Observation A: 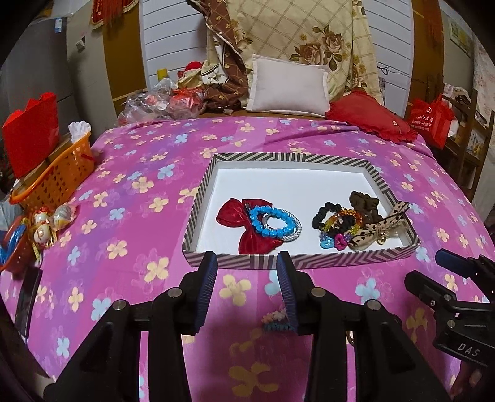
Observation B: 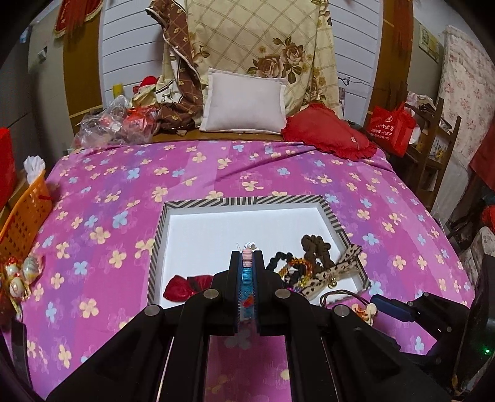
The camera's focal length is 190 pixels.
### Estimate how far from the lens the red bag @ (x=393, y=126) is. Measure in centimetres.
81.9 cm

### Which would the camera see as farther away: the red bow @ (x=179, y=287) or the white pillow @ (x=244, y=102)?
The white pillow

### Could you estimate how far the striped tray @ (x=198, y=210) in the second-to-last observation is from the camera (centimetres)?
26.0 cm

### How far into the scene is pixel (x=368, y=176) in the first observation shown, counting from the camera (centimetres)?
33.3 cm

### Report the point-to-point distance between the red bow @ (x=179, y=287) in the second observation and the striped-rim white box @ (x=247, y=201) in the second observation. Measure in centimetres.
20.2 cm

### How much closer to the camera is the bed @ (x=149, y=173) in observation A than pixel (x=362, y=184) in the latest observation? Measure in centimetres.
14.6 cm

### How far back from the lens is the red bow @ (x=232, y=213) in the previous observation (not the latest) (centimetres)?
26.6 cm

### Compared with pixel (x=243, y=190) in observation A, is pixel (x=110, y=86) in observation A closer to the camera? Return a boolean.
False

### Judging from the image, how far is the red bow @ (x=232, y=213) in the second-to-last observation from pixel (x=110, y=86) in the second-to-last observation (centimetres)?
143.3 cm

